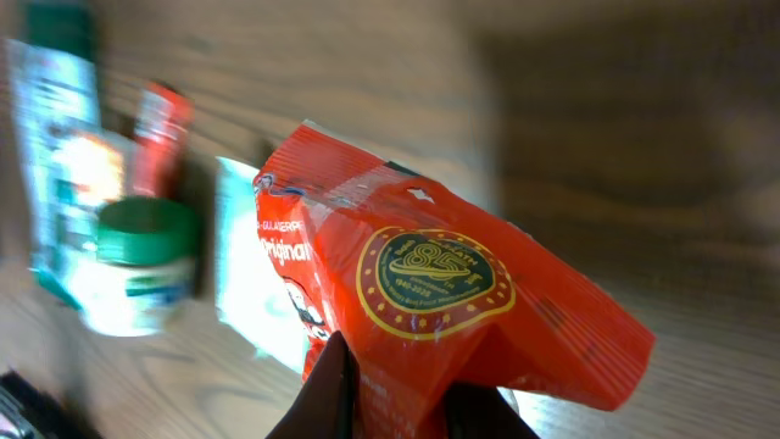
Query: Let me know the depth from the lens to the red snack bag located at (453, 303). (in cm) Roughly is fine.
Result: 7 centimeters
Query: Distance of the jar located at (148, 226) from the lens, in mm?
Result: 262 millimeters
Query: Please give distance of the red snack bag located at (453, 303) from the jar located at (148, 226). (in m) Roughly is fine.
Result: 0.26 meters
